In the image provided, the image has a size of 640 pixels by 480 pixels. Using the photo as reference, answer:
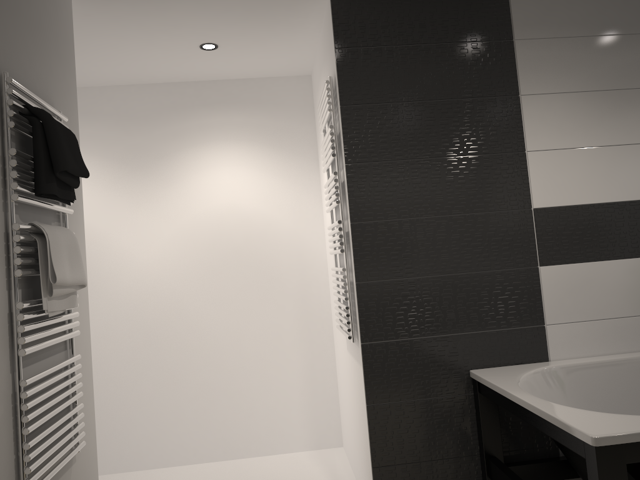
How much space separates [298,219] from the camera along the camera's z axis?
3770mm

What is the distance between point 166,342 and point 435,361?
1.87 meters

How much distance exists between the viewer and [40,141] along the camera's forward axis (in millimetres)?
1786

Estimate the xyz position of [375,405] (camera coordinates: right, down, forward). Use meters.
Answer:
(0.26, 0.84, 2.54)

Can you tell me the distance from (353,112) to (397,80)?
0.27m

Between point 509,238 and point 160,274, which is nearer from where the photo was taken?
point 509,238

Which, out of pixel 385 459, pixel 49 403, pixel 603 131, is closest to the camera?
pixel 49 403

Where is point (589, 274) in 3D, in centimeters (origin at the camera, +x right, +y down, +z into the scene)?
(130, 26, 268)

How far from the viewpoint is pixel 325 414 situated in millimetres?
3689

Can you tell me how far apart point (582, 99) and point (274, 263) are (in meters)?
2.08

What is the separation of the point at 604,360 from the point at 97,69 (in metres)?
3.23

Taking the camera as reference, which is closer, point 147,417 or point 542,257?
point 542,257

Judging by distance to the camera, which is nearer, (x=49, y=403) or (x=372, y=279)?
(x=49, y=403)

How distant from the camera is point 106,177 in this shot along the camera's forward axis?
12.1 feet

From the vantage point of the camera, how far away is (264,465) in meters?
3.47

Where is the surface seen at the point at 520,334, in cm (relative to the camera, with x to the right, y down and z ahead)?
(95, 53, 263)

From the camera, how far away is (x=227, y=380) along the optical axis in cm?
365

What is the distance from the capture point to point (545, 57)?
2.74 meters

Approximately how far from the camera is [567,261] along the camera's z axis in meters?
2.67

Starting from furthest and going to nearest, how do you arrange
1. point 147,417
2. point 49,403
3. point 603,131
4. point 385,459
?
point 147,417
point 603,131
point 385,459
point 49,403

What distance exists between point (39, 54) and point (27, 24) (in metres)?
0.12

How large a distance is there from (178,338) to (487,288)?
2.05 m

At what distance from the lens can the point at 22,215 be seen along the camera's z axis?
1.78 meters
